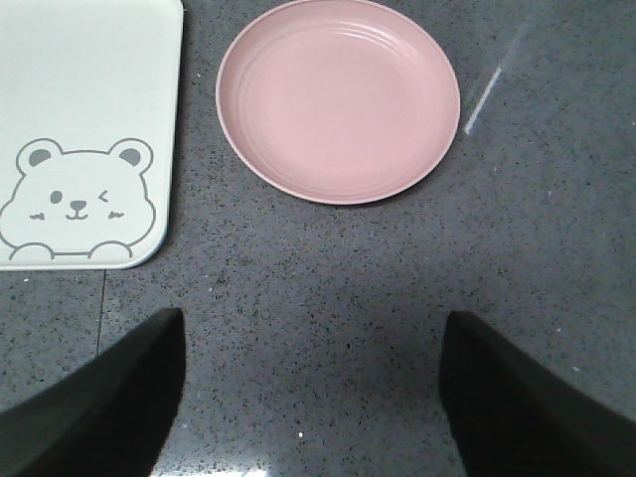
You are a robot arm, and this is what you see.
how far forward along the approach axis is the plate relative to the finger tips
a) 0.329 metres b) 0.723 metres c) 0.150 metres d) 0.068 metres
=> a
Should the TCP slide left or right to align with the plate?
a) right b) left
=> a
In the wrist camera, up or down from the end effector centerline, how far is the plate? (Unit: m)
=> up by 0.018 metres
